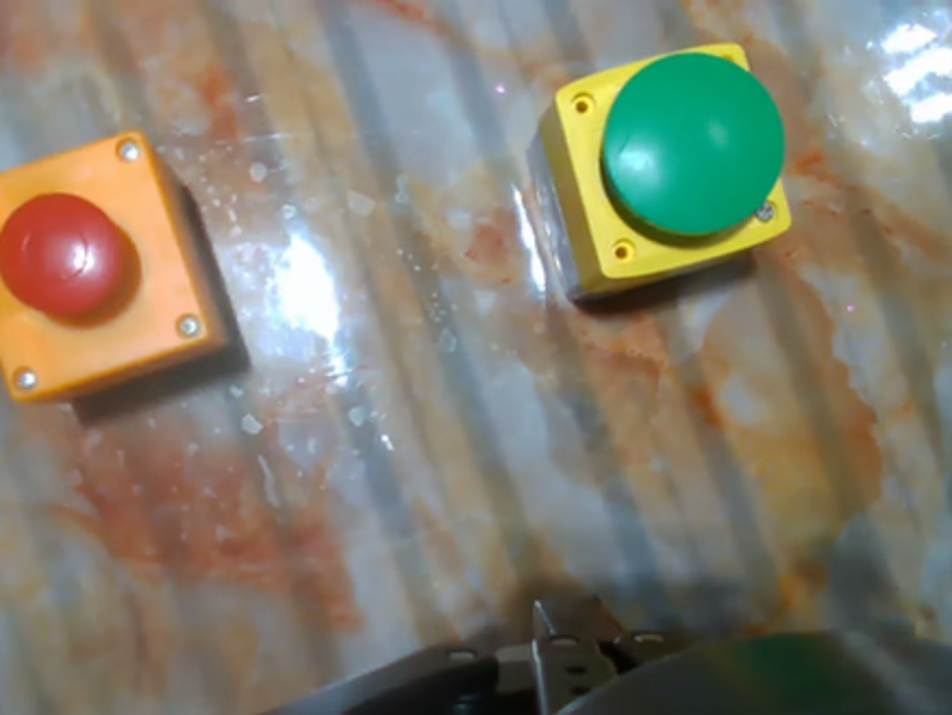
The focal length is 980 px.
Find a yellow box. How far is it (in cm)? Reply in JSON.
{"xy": [627, 257], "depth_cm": 34.9}
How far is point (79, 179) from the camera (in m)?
0.344
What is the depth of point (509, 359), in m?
0.410
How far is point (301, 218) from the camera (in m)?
0.410
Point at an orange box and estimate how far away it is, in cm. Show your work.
Position in the image: (68, 357)
Endpoints: (55, 157), (126, 377)
Size in pixels = √((126 - 55)² + (377 - 157)²) = 231 px
True size ≈ 8.0 cm
Depth = focal length · true size / size in pixels = 980 · 8.0 / 231 = 33.9 cm
